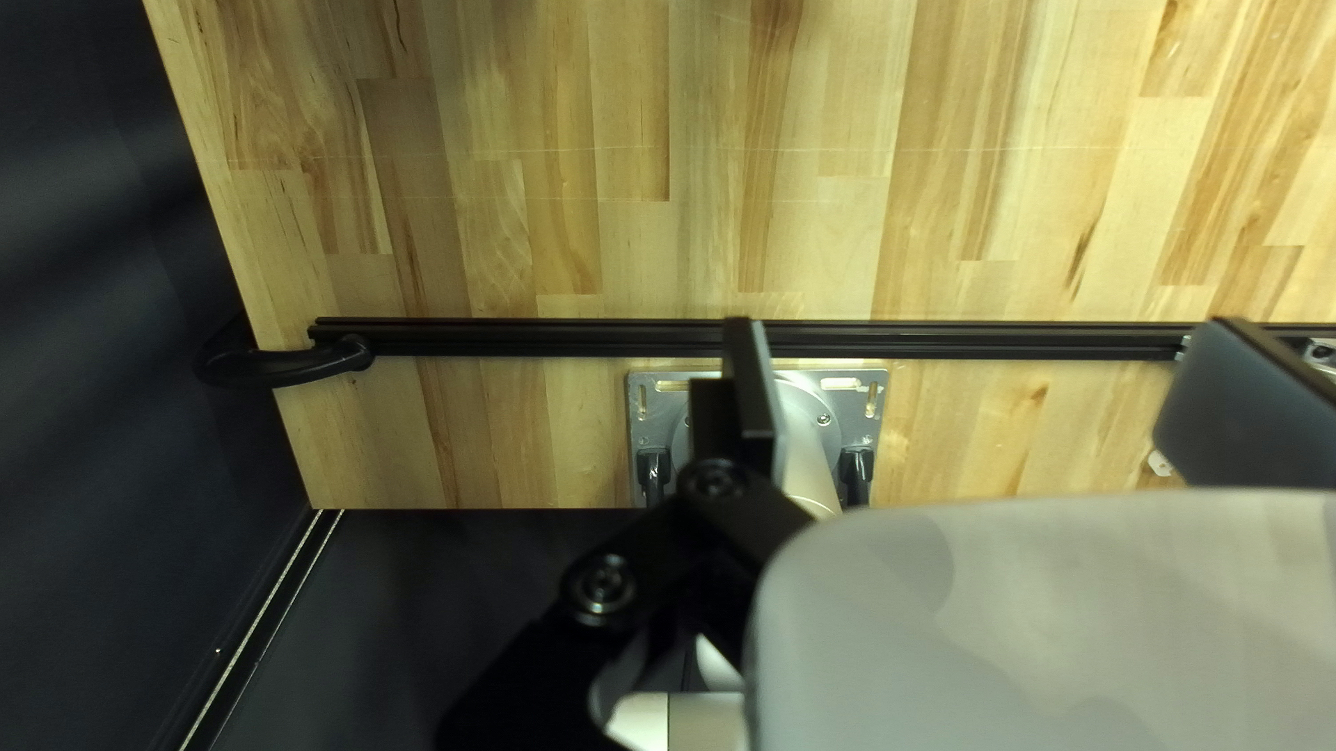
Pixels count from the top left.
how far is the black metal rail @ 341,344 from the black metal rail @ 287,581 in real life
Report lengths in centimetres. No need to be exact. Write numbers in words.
forty-four centimetres
